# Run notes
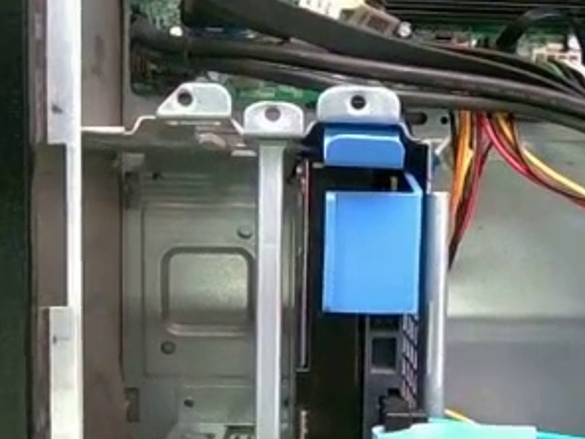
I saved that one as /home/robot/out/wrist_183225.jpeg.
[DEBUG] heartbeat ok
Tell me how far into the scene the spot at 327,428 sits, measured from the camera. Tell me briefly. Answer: Depth: 17.2 centimeters.
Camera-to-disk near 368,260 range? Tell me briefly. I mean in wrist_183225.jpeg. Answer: The depth is 16.6 centimeters.
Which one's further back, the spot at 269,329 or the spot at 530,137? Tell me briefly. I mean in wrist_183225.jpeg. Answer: The spot at 530,137, by depth.
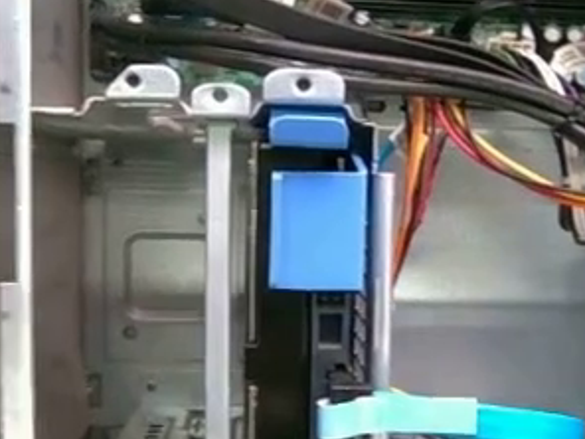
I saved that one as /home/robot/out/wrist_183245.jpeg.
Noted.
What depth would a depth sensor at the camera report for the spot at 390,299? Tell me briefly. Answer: Looks like 18.6 centimeters.
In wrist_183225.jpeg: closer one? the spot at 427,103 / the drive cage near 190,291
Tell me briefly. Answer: The spot at 427,103 is closer.
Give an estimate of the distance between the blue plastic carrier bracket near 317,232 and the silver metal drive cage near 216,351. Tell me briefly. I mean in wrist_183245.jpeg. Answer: Close to 3.5 centimeters.
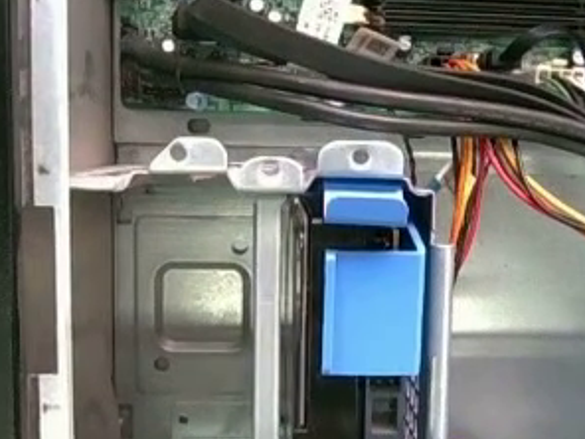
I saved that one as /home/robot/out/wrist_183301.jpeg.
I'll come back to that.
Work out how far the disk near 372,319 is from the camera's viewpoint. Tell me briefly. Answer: 15.9 centimeters or so.
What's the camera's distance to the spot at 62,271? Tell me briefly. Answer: Roughly 15.2 centimeters.
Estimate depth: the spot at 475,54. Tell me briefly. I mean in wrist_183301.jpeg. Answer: Maybe 28.8 centimeters.
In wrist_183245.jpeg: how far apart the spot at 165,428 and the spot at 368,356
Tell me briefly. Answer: 14.5 centimeters or so.
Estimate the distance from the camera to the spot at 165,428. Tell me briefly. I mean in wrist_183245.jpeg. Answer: Its depth is about 30.4 centimeters.
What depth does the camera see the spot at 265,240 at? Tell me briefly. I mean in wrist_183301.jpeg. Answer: It's about 16.3 centimeters away.
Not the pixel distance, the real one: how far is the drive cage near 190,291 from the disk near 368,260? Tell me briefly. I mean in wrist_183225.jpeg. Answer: roughly 16.7 centimeters
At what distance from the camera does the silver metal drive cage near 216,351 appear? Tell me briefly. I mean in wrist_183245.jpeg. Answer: Depth: 17.6 centimeters.
